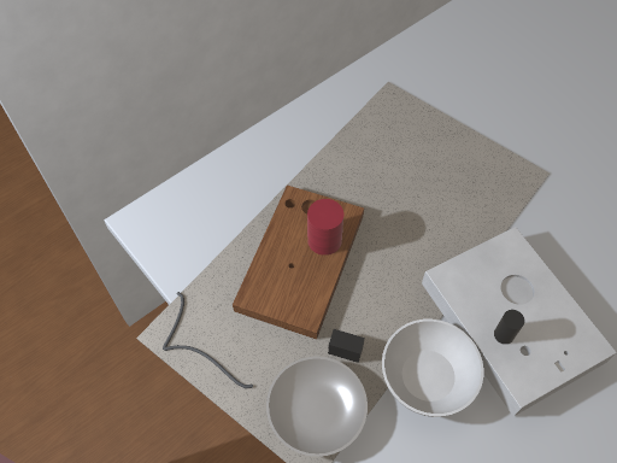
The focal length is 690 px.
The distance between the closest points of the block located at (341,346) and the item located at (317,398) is 14 millimetres.
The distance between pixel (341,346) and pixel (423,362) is 105 millimetres.
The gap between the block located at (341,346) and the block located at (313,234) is 18 millimetres.
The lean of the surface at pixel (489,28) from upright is 90°.
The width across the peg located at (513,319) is 25 millimetres.
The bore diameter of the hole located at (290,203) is 15 millimetres.
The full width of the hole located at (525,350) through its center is 13 millimetres.
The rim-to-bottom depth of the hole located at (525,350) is 11 millimetres.
